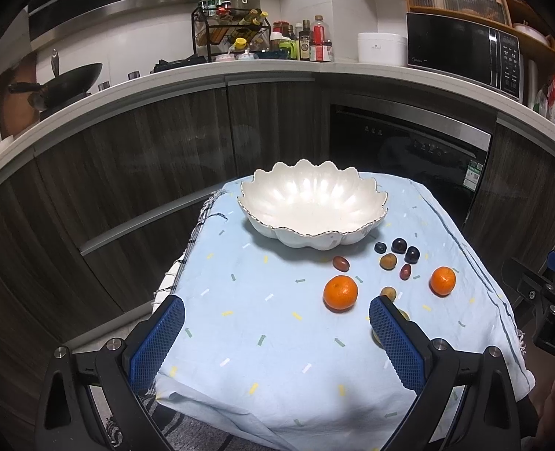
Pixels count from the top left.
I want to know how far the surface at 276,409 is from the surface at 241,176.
68.4 centimetres

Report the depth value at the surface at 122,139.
45.3 centimetres

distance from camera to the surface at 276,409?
17.9 centimetres

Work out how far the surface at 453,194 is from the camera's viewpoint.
51.0 centimetres

